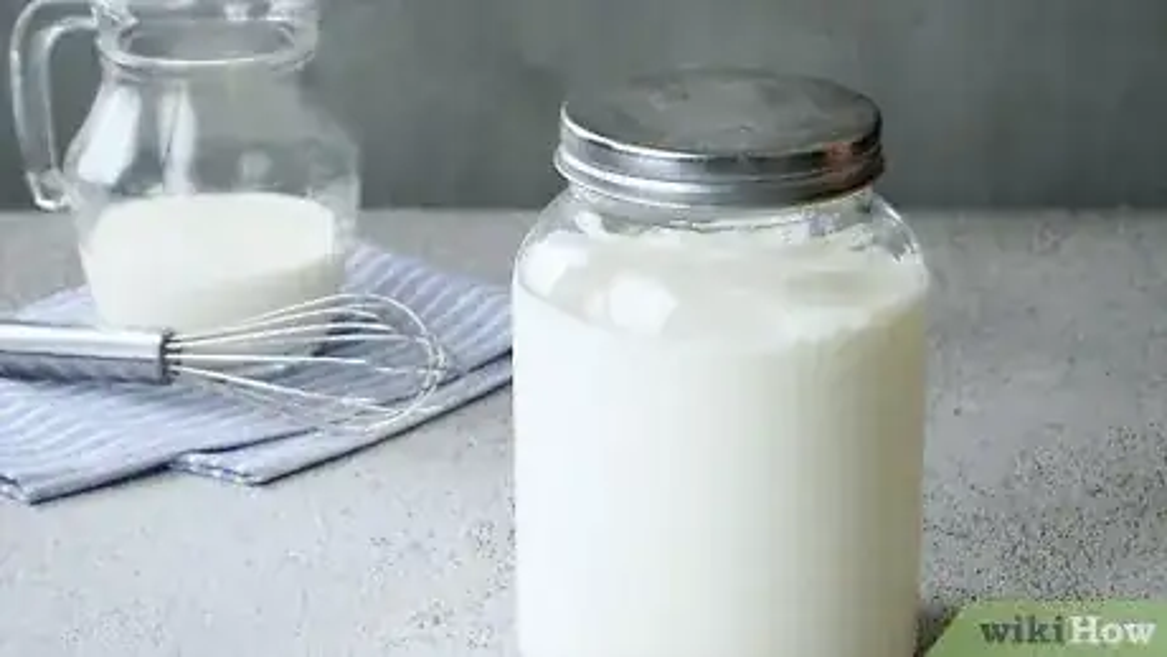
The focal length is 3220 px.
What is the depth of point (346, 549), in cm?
103.4
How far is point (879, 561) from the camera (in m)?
0.913
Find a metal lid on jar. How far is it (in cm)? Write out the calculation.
Pixel: (721, 138)
Opposite edges: (561, 140), (879, 138)
Span in the image = √((879 - 561)² + (140 - 138)²) = 318 px
True span ≈ 8.7 cm
Depth = focal length · true span / span in the image = 3220 · 8.7 / 318 = 88.1 cm
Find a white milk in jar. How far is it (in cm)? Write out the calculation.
Pixel: (209, 260)
Opposite edges: (84, 270), (341, 247)
Span in the image = √((341 - 84)² + (270 - 247)²) = 258 px
True span ≈ 9.3 cm
Depth = focal length · true span / span in the image = 3220 · 9.3 / 258 = 116.1 cm
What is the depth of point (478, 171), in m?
1.370
